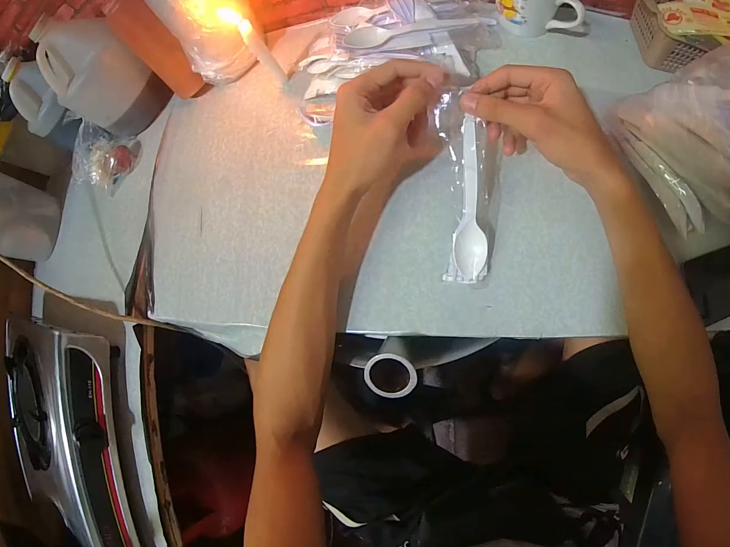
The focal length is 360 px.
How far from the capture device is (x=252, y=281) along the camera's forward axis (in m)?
0.398

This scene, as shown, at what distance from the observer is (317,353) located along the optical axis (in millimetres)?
328

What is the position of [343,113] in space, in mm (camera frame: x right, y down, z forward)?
(-23, -134, 285)

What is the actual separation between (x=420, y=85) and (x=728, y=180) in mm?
283

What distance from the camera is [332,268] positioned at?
0.321 metres

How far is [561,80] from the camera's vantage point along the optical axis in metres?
0.230

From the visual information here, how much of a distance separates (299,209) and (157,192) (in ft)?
0.831

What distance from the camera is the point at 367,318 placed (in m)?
0.354

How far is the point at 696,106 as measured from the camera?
0.626 feet

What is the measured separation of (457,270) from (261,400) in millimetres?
225

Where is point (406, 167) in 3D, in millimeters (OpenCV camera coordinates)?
(41, -111, 368)

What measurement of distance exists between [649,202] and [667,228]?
34 millimetres

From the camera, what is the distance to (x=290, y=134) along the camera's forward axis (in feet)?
1.351

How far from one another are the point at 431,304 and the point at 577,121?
0.689 ft

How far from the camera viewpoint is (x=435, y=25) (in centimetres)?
32.5

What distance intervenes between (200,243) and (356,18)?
0.330m

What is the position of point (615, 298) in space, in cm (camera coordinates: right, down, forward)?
(23.8, 2.3, 28.8)

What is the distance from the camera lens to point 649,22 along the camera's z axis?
0.836ft
